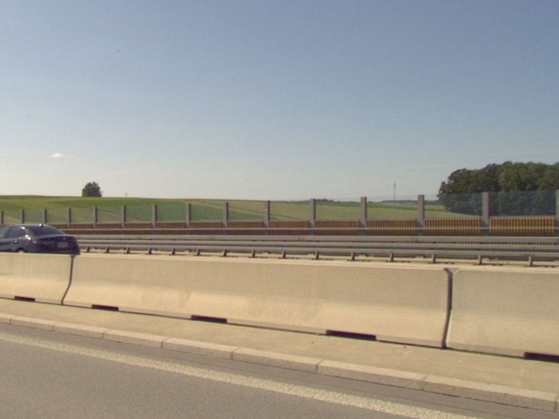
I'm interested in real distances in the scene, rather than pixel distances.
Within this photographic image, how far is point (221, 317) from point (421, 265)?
15073mm

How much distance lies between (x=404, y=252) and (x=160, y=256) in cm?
939

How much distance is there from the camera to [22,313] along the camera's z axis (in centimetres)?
992

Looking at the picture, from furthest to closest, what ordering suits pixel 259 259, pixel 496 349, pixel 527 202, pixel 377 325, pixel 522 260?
pixel 259 259 → pixel 527 202 → pixel 522 260 → pixel 377 325 → pixel 496 349

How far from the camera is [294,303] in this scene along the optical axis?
7.91m

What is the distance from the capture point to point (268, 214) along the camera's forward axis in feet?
83.6

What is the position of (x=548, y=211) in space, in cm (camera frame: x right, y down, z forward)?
(776, 6, 2071)

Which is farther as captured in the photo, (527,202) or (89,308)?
(527,202)

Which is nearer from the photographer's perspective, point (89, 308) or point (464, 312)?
point (464, 312)

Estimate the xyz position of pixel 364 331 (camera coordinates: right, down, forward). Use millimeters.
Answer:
(916, 1331, 7420)

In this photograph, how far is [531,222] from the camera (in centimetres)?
2096

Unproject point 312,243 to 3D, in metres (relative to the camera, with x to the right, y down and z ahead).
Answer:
(1.15, 1.23, 24.46)

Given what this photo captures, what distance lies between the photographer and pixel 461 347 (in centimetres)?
682

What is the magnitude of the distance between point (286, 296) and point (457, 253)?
14824 millimetres

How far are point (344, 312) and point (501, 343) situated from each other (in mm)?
1693

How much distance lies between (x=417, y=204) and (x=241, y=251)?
21.1 feet

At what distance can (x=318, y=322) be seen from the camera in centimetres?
770

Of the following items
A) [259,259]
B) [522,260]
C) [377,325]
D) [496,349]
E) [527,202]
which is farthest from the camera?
[259,259]

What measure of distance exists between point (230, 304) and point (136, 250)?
845cm

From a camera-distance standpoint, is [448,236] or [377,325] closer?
[377,325]

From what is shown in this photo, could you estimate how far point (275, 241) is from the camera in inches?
993

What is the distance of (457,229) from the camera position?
71.7 ft

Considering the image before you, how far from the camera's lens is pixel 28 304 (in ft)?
33.9
